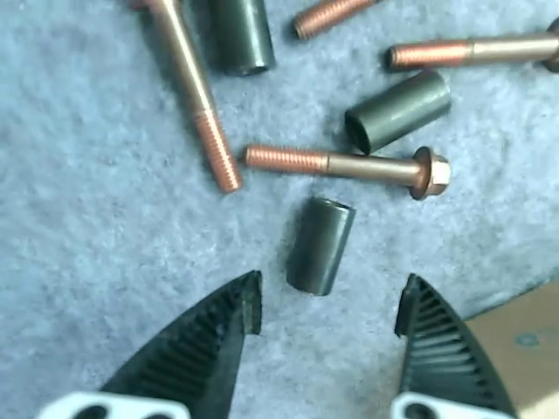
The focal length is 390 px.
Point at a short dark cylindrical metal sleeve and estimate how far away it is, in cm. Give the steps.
Pixel: (321, 244)
Edges: (303, 290), (332, 201)
Size in the image = √((332 − 303)² + (290 − 201)²) = 94 px
Physical size ≈ 3.5 cm
Distance from the camera = focal length × physical size ÷ size in the image = 390 × 3.5 ÷ 94 = 14.5 cm
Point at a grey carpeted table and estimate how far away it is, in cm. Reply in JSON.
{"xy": [87, 218], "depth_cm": 14.0}
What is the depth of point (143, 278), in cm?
14.7
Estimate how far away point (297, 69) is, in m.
0.142
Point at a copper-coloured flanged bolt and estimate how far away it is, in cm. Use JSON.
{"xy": [349, 162], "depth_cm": 14.3}
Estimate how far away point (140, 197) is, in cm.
14.1
